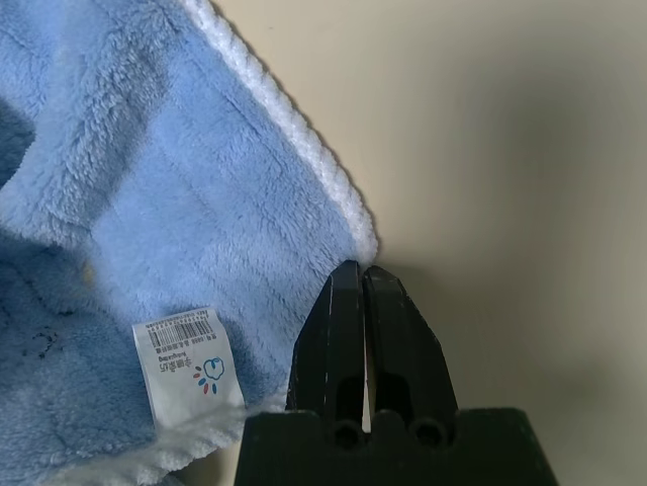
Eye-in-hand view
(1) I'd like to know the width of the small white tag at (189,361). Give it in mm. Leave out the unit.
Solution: 25
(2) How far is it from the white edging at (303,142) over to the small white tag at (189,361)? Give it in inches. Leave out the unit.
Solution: 2.8
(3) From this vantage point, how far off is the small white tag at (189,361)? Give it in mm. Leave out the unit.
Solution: 115
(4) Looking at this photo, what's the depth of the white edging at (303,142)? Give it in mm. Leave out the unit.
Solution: 114
